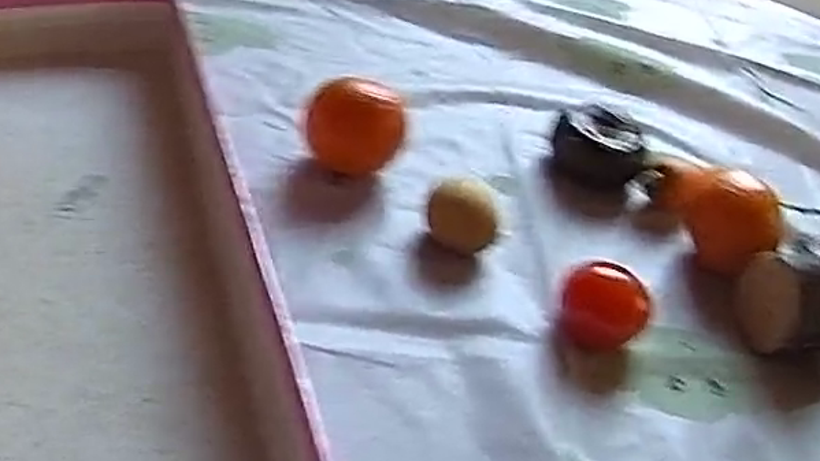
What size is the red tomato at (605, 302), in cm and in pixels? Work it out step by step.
Physical size ≈ 2.9 cm
Edges: (605, 261), (605, 349)
Apparent size = 349 − 261 = 88 px
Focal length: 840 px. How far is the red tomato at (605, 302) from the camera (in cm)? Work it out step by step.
Depth = focal length × physical size / apparent size = 840 × 2.9 / 88 = 27.7 cm
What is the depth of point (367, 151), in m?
0.307
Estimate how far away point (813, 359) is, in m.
0.283
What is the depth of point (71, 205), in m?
0.284
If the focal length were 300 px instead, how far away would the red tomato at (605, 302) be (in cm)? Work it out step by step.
Depth = focal length × physical size / apparent size = 300 × 2.9 / 88 = 9.9 cm
